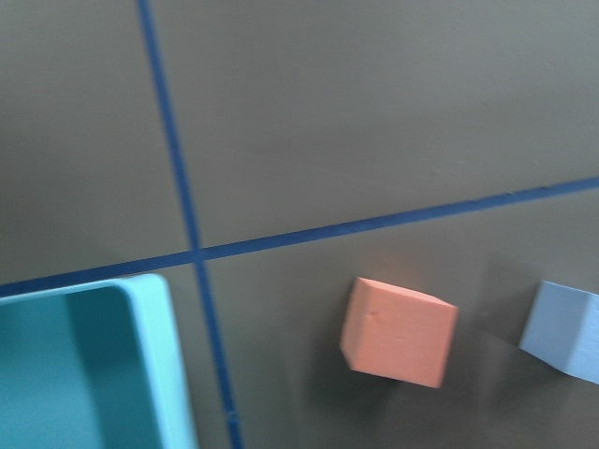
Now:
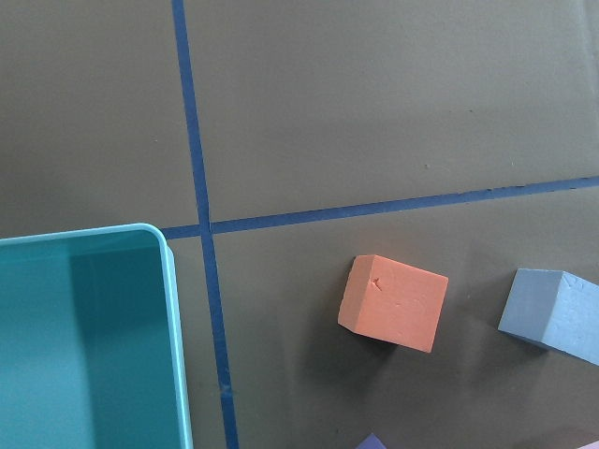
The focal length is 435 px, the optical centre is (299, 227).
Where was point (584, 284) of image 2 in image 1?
out of view
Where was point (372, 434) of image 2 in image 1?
out of view
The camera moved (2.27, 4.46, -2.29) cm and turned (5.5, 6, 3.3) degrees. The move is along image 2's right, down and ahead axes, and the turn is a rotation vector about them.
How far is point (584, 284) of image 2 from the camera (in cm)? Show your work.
In image 1: out of view, so can't triangulate
Depth ≈ 35.9 cm
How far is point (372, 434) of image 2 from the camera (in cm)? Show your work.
In image 1: out of view, so can't triangulate
Depth ≈ 38.1 cm
